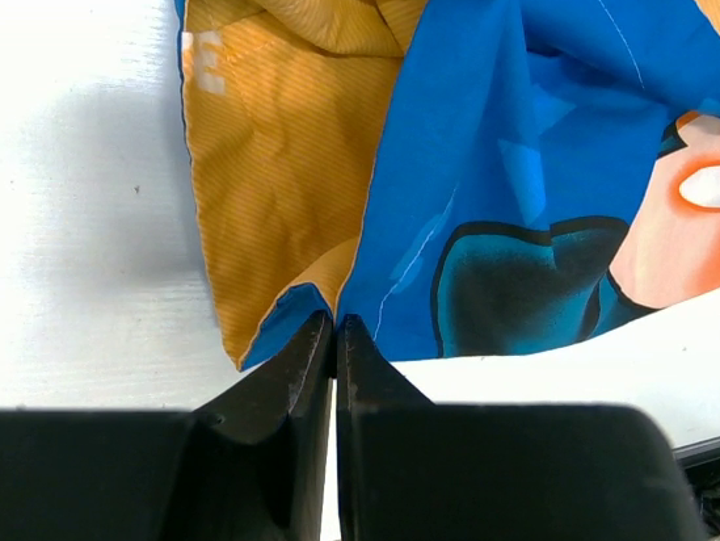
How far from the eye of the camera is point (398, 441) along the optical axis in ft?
0.115

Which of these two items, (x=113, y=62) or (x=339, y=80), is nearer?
(x=113, y=62)

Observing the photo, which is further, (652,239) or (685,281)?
(685,281)

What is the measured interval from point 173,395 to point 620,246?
0.844ft

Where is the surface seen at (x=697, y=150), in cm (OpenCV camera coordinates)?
(19.9, -7.1, 30.0)

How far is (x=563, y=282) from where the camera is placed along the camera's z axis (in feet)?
0.862

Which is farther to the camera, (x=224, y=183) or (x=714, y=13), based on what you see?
(x=714, y=13)

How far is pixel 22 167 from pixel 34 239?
0.99 inches

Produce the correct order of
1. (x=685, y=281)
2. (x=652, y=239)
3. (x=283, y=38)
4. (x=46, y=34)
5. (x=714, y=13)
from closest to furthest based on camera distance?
1. (x=46, y=34)
2. (x=283, y=38)
3. (x=714, y=13)
4. (x=652, y=239)
5. (x=685, y=281)

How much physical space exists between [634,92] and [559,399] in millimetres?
192

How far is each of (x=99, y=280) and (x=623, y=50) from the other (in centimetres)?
23.8

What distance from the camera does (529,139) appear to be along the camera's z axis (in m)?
0.205

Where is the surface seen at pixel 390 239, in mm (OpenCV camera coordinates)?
(9, -9, 155)

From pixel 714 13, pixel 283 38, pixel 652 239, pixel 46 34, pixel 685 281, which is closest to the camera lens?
pixel 46 34

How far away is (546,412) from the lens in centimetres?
3.4

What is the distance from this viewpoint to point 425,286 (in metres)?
0.232

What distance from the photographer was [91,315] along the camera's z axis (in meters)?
0.194

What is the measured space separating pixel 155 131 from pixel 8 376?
10.6cm

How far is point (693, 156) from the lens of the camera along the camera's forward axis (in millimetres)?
300

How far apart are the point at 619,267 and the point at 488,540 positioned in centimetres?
31.6

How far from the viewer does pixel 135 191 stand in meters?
0.187

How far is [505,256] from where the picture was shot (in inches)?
9.49

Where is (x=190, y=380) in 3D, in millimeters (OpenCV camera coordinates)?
(-73, 47, 220)
